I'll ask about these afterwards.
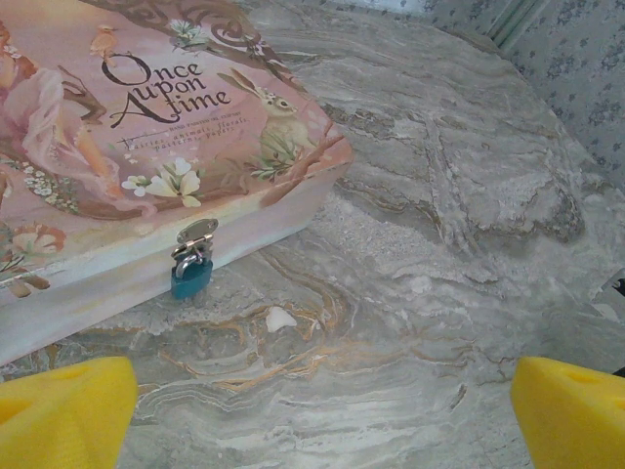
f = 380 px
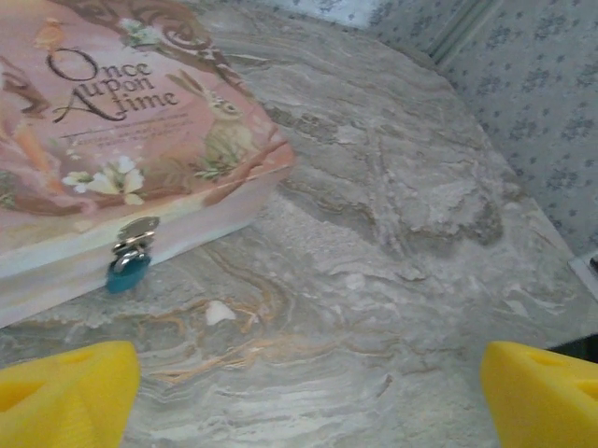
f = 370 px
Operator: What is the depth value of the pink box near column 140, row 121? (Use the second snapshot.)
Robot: About 217 mm
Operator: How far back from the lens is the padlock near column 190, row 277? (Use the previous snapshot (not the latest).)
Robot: About 223 mm
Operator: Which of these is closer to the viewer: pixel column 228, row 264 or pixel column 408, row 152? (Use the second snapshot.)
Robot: Pixel column 228, row 264
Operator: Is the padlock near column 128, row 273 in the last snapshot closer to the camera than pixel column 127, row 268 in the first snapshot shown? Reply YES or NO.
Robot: NO
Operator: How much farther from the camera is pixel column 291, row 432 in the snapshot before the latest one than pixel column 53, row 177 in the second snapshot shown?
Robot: 57 mm
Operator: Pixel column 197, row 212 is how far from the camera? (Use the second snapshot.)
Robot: About 225 mm
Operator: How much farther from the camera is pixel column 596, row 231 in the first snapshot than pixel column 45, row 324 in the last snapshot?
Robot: 268 mm
